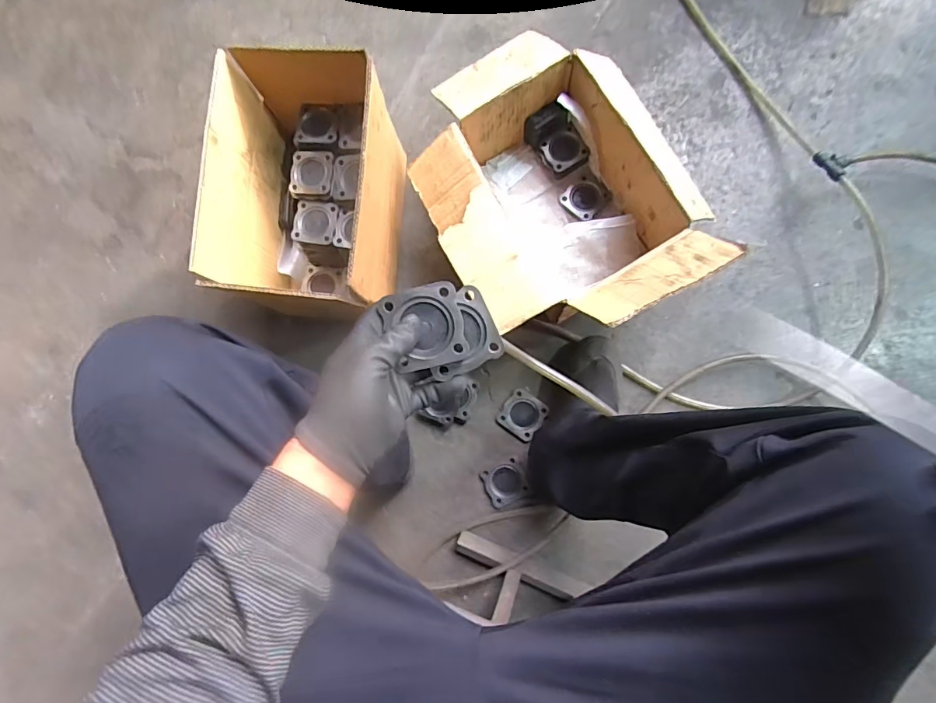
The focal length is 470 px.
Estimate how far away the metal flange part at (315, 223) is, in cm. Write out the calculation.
Edge pixels: (292, 222), (337, 222)
True span ≈ 6.9 cm
Span in pixels = 337 − 292 = 45 px
Distance from the camera = focal length × true span / span in pixels = 470 × 6.9 / 45 = 72.1 cm
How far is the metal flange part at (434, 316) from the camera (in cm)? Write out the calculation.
Edge pixels: (441, 281), (441, 374)
True span ≈ 8.0 cm
Span in pixels = 374 − 281 = 93 px
Distance from the camera = focal length × true span / span in pixels = 470 × 8.0 / 93 = 40.4 cm
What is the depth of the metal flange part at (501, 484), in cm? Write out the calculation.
Edge pixels: (485, 492), (525, 473)
True span ≈ 7.3 cm
Span in pixels = √((525 − 485)² + (492 − 473)²) = 44 px
Distance from the camera = focal length × true span / span in pixels = 470 × 7.3 / 44 = 78.0 cm
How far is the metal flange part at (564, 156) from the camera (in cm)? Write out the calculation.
Edge pixels: (544, 163), (583, 140)
True span ≈ 7.8 cm
Span in pixels = √((583 − 544)² + (163 − 140)²) = 45 px
Distance from the camera = focal length × true span / span in pixels = 470 × 7.8 / 45 = 81.5 cm
